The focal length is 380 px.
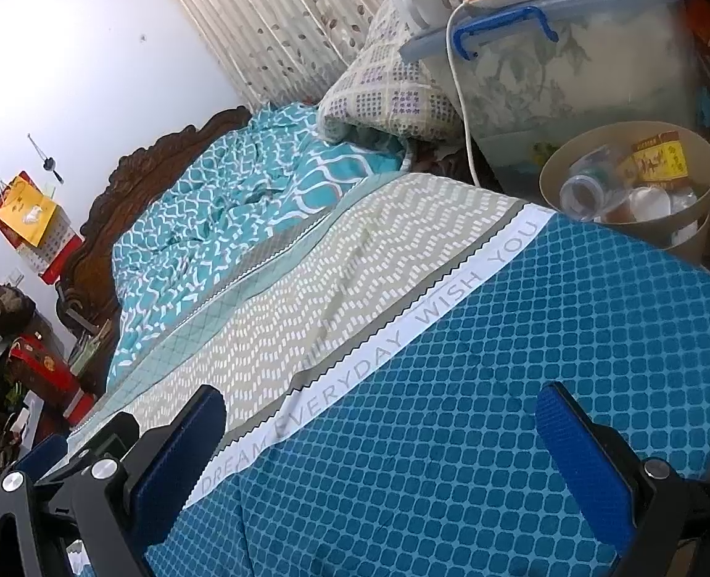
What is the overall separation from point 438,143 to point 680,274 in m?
0.681

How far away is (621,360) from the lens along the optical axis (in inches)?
7.50

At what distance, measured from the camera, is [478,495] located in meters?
0.190

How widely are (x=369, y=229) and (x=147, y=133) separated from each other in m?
2.245

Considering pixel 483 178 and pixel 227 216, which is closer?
pixel 483 178

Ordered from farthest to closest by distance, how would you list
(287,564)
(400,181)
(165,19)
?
(165,19)
(400,181)
(287,564)

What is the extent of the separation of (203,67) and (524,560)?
282.9cm

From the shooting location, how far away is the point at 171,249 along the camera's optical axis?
61.04 inches

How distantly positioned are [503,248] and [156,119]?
2491 millimetres

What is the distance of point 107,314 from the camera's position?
78.34 inches

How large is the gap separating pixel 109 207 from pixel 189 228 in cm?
87.3

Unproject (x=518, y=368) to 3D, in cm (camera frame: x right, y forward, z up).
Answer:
(11.0, 23.7, -5.4)

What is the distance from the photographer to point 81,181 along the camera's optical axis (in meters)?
1.867

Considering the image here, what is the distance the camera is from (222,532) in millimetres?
268

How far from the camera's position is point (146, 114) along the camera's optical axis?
2018mm

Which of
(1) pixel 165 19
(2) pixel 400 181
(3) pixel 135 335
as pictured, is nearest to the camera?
(2) pixel 400 181

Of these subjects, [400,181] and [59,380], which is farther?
[59,380]

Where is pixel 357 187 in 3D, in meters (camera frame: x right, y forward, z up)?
(0.003, 0.675, 0.182)

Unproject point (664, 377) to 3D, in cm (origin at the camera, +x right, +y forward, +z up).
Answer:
(17.9, 16.3, -5.3)

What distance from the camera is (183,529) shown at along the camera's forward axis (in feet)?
0.963

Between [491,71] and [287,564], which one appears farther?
[491,71]

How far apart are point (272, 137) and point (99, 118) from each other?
1225 mm

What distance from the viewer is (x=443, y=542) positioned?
18.0 cm
